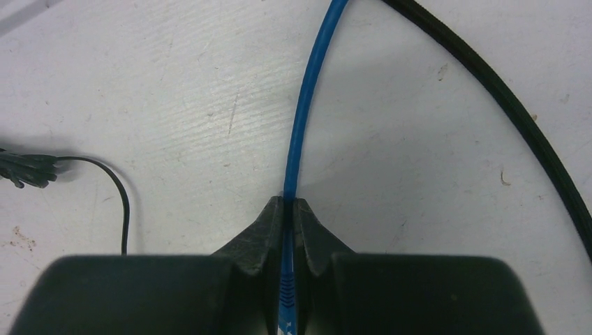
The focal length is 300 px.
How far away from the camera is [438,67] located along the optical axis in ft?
0.441

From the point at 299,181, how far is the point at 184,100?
0.068m

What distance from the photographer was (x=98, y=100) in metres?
0.150

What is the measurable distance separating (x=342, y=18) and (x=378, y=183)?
0.077m

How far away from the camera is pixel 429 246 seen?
150 millimetres

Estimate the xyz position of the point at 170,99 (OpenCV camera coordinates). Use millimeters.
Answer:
(-60, -33, 147)

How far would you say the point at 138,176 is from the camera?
0.156 meters

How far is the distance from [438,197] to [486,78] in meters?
0.057

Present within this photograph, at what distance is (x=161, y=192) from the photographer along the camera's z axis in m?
0.156

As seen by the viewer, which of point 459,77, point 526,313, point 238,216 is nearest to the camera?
point 526,313

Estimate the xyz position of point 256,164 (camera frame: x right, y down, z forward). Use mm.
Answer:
(-18, -1, 149)

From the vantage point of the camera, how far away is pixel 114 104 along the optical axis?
15.0cm

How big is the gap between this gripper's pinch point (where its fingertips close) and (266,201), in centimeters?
1.1

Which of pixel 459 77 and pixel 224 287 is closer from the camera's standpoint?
pixel 224 287

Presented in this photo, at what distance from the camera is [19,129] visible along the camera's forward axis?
15.6 centimetres

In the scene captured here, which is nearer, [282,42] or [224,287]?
[224,287]

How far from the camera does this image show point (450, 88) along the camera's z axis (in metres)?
0.136

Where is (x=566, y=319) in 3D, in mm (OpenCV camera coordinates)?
(137, 77, 151)

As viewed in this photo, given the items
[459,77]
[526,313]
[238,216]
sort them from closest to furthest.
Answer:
[526,313] < [459,77] < [238,216]

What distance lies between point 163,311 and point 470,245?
15.7 centimetres

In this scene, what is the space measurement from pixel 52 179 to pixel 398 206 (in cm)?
17.1

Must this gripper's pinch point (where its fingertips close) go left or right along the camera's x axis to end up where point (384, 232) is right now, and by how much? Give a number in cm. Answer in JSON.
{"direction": "right", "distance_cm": 4.8}

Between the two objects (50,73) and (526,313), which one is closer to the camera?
(526,313)

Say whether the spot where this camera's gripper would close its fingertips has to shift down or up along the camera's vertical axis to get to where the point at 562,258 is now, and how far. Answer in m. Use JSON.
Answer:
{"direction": "down", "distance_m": 0.026}

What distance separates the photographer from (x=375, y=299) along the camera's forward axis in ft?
0.100

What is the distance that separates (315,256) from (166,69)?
0.117m

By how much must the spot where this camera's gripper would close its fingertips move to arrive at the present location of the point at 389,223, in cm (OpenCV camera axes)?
(5.0, 1.0, 0.0)
